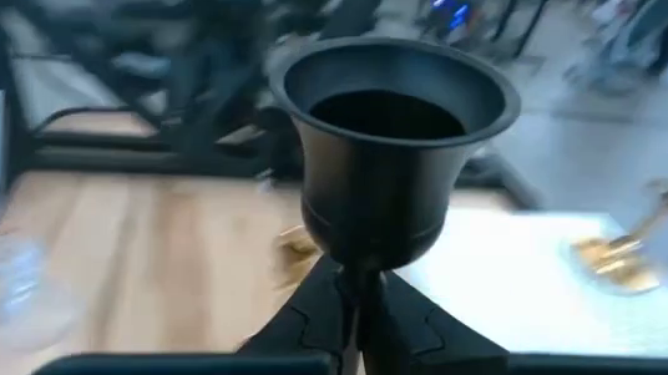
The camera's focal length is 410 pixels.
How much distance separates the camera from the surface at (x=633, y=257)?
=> about 34.0 centimeters
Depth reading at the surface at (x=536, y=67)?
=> about 457.0 centimeters
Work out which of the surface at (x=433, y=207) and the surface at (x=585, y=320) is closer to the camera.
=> the surface at (x=433, y=207)
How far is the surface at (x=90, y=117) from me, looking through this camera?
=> about 59.3 centimeters
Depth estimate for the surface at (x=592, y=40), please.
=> about 496.2 centimeters
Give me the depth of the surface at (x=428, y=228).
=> about 8.1 centimeters
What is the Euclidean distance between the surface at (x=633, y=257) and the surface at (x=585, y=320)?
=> about 8.8 centimeters
